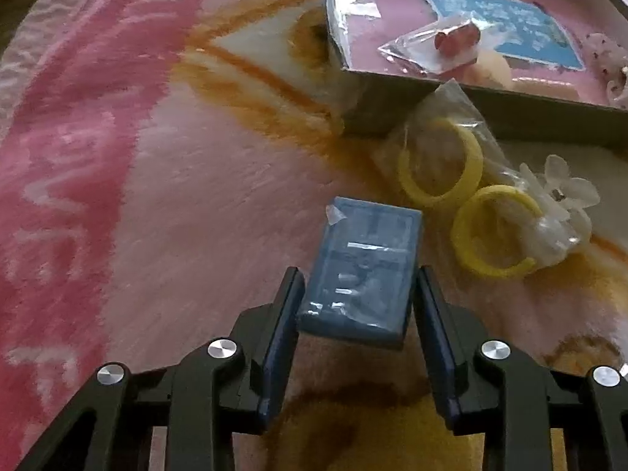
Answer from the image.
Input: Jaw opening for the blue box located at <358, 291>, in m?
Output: 0.028 meters
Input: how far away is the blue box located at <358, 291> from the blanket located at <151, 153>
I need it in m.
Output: 0.123 meters
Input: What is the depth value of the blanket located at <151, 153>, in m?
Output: 0.160 meters
